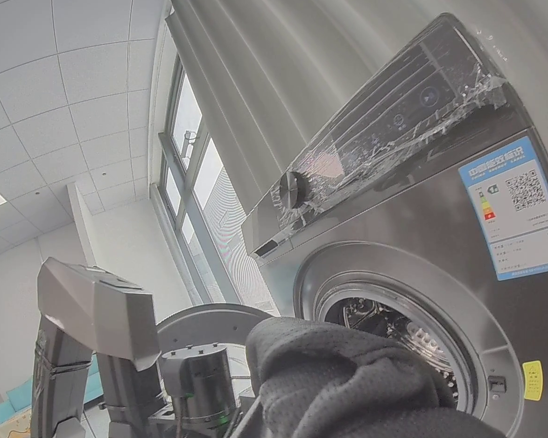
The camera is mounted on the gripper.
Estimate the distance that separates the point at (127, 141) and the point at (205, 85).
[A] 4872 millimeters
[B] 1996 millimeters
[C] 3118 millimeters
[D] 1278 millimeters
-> B
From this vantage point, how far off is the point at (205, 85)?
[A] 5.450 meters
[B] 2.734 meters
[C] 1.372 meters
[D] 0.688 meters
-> C
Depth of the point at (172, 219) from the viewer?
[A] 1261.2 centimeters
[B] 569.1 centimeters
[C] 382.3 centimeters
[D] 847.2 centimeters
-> C
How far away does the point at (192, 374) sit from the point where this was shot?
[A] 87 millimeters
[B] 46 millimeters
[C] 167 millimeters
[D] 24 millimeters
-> C
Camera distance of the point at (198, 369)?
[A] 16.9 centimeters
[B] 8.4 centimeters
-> A
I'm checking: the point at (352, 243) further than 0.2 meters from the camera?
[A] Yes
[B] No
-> A
